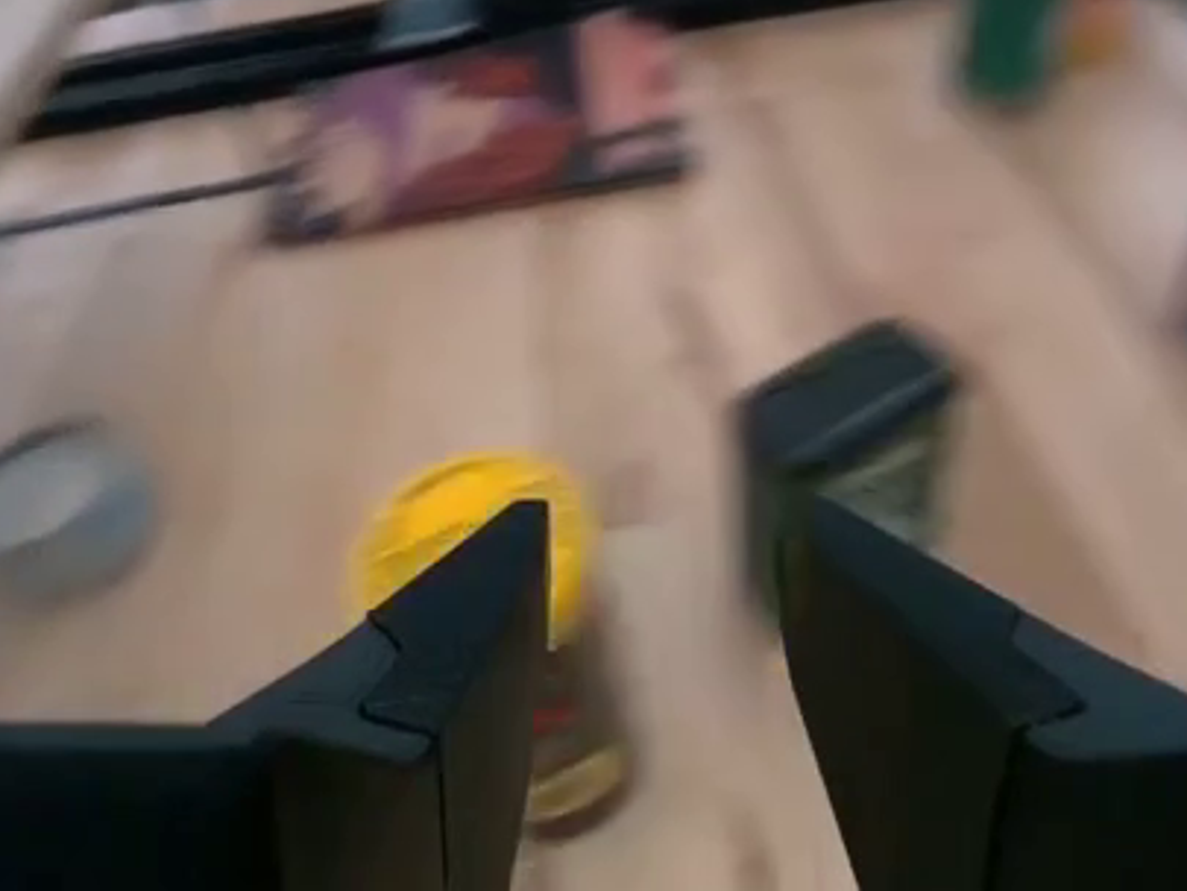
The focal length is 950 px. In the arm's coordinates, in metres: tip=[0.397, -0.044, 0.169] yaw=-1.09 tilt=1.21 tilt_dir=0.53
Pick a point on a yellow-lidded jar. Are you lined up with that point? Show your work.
Yellow-lidded jar: at (452, 499)
Going straight down, the gripper lands: below the image
Gap right in the image ≈ -0.047 m
Gap up in the image ≈ 0.063 m
Image right, in the arm's axes = (cos(yaw), sin(yaw)) = (cos(-1.09), sin(-1.09)) = (0.462, -0.887)
Image up, in the arm's axes = (-sin(yaw), cos(yaw)) = (0.887, 0.462)
Move = gap right × image right + gap up × image up = -0.047 × (0.462, -0.887) + 0.063 × (0.887, 0.462) = (0.034, 0.071) m
Goal = tip + move = (0.397, -0.044) + (0.034, 0.071) = (0.431, 0.027) m
Length of the move = √(0.034² + 0.071²) = 0.079 m
Lined up (within 0.02 m)? 0.079 ≥ 0.02, so no
